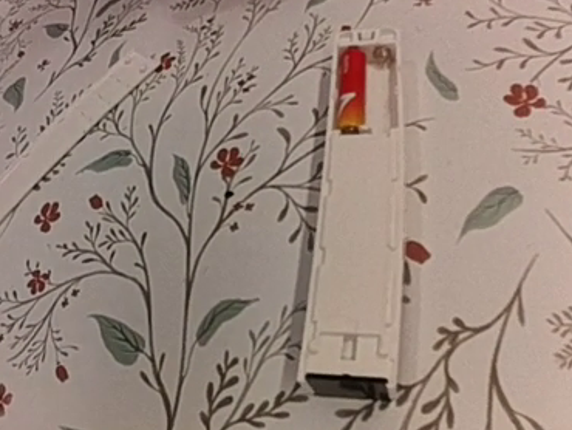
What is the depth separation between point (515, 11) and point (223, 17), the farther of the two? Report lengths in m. Around 0.051m deeper.
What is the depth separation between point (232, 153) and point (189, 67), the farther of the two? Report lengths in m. Around 0.040m deeper.
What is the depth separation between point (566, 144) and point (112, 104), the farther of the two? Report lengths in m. Around 0.078m deeper.
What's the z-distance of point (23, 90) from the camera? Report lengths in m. 0.308m or so.
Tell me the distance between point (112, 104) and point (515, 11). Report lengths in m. That's roughly 0.214m.
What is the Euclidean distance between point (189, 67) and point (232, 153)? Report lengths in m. I get 0.071m.
